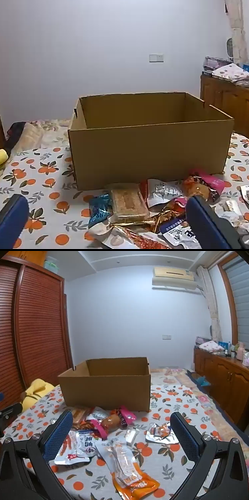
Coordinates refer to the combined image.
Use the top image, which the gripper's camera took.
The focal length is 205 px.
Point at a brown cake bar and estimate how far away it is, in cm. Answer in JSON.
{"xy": [127, 201], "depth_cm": 30.6}
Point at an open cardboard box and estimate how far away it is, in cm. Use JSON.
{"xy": [149, 144], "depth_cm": 33.3}
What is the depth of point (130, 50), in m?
2.054
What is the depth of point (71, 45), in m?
1.969
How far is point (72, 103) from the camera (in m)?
2.229
